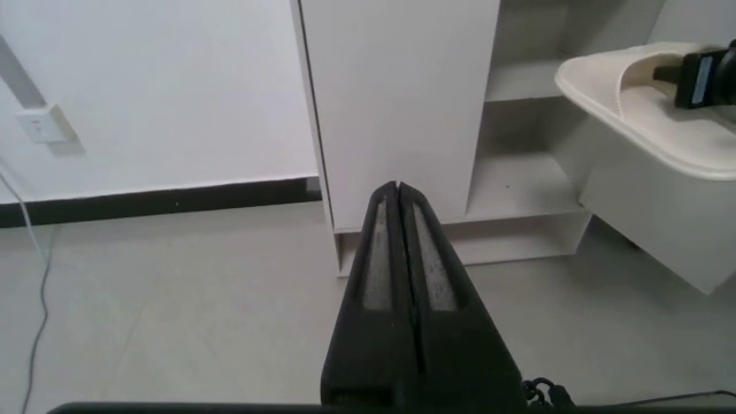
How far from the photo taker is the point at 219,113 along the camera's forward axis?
72.7 cm

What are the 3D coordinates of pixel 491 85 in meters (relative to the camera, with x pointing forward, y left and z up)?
(0.579, -0.199, 0.196)

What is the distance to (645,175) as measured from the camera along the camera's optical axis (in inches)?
19.98

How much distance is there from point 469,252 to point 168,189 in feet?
2.154

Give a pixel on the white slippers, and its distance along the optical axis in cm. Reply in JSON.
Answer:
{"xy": [656, 98], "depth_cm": 31.6}

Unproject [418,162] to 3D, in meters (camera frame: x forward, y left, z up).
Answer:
(0.550, -0.079, 0.071)

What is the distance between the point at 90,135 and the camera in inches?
28.76

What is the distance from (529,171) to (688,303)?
36.2 centimetres

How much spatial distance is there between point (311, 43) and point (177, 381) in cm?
54.4

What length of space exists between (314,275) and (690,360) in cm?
64.1

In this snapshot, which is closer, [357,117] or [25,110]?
[357,117]

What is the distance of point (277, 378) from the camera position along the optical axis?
0.587m

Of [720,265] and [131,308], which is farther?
[131,308]

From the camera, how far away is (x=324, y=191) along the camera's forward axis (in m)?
0.564

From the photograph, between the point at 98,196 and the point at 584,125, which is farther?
the point at 98,196

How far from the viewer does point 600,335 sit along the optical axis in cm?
61.8

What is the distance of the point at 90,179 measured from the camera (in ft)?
2.605

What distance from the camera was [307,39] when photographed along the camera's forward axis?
0.420 m
